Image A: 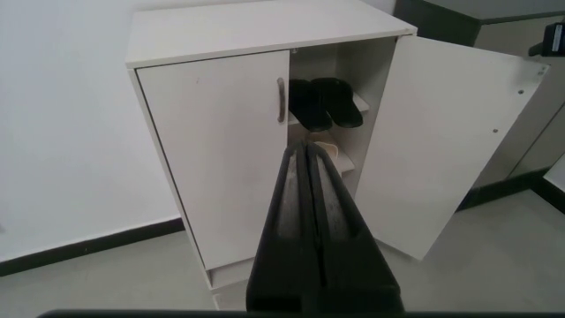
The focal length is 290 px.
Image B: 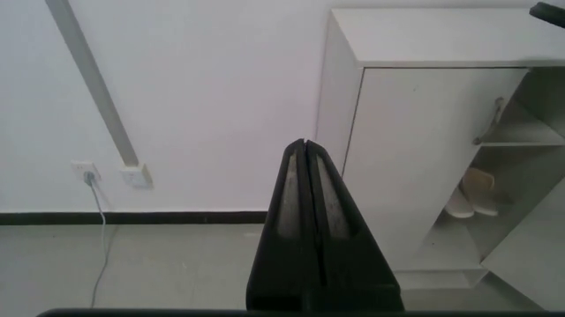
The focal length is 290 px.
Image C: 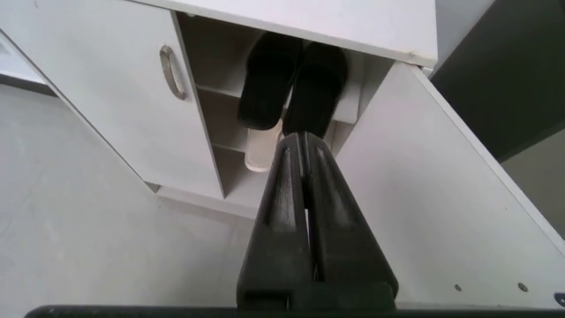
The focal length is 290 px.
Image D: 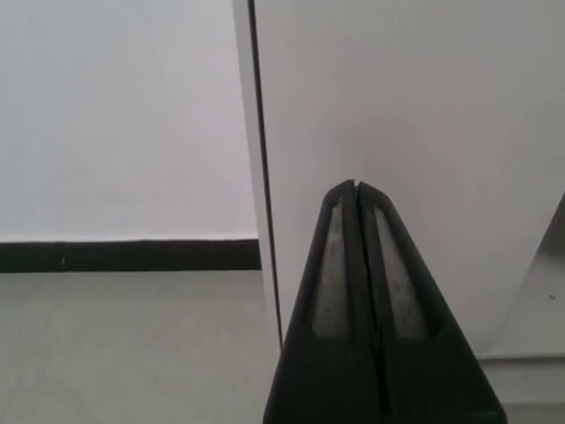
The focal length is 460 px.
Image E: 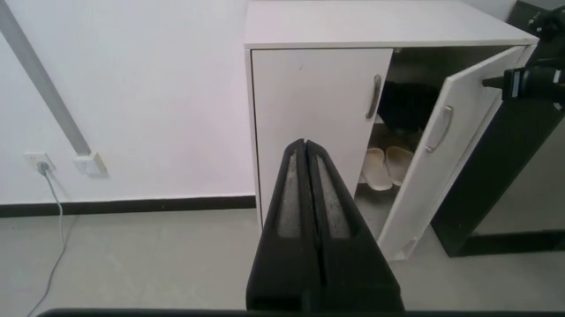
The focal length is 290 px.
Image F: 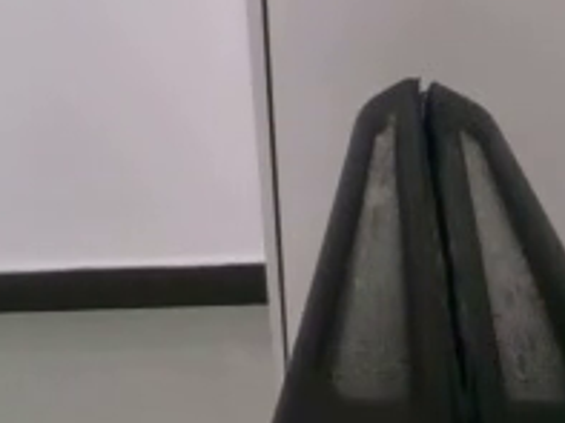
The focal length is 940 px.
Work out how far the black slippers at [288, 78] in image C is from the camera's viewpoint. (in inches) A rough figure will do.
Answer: Around 21 inches.
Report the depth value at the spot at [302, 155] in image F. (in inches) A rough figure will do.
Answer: Around 24 inches.
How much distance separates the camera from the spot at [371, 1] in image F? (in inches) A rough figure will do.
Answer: Around 20 inches.
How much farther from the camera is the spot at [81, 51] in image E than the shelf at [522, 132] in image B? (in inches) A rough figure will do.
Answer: 4 inches.
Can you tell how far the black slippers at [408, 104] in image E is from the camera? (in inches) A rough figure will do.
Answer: Around 26 inches.
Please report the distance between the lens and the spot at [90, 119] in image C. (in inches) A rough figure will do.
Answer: Around 26 inches.
